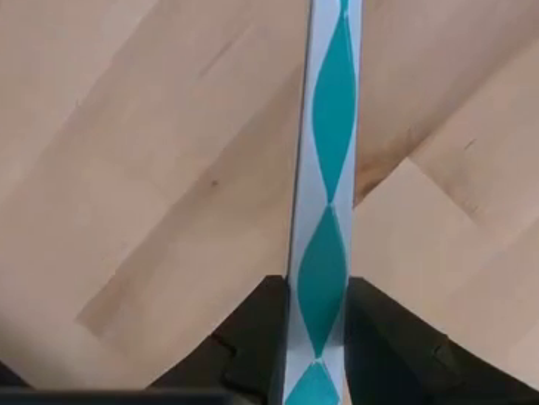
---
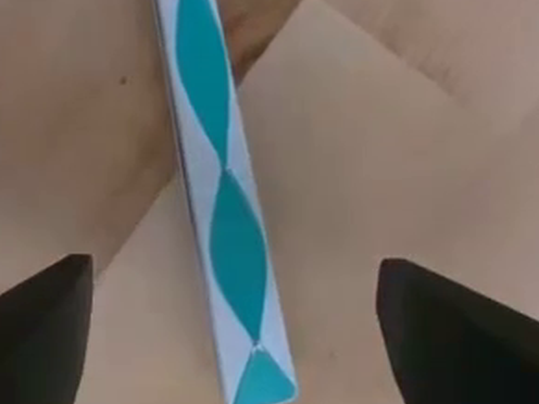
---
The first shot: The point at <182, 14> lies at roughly 0.15 metres from the camera.
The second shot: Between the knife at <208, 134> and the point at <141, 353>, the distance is 0.05 metres.
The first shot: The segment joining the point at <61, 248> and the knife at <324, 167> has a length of 0.12 metres.
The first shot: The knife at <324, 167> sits 0.10 metres from the camera.
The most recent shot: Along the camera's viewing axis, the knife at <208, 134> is 0.10 metres out.
